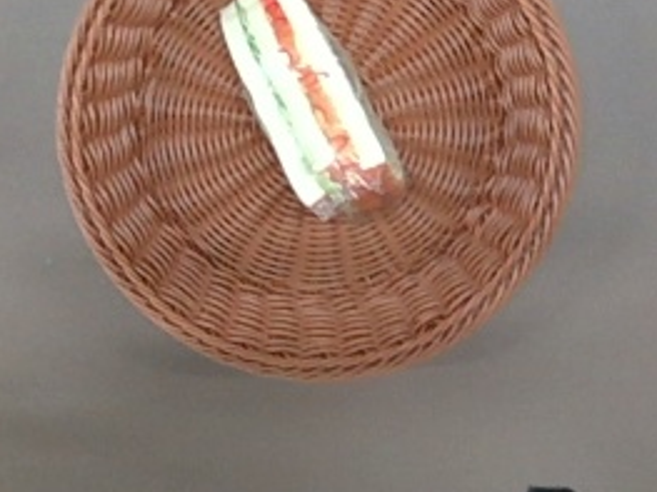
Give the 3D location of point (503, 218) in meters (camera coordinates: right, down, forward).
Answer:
(0.103, -0.017, 0.571)

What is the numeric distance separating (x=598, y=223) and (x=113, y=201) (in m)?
0.298

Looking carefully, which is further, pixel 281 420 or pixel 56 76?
pixel 281 420

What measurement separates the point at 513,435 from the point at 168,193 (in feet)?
0.891

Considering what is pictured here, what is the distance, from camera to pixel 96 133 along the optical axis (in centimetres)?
55.8

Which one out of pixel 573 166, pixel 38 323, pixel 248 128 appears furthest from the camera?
pixel 38 323

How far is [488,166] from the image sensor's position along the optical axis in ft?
1.915

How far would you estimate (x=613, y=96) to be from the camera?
0.591m

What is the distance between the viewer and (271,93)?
0.504 m

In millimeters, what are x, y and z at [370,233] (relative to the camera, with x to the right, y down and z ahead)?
(26, -8, 598)

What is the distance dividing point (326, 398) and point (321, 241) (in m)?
0.107

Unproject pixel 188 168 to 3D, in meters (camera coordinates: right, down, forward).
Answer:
(-0.086, -0.048, 0.593)

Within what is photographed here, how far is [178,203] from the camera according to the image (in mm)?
598

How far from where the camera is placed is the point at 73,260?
2.015ft

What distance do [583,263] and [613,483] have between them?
0.150 m

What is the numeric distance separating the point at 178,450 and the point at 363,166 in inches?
10.53

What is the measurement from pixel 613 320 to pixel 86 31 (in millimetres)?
369

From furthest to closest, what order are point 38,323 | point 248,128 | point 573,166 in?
point 38,323
point 248,128
point 573,166

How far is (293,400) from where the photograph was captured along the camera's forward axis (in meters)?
0.634

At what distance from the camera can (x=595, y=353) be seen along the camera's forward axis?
2.056ft

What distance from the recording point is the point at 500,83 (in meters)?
0.573

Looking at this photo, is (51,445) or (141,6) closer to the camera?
(141,6)

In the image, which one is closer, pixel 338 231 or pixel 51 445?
pixel 338 231
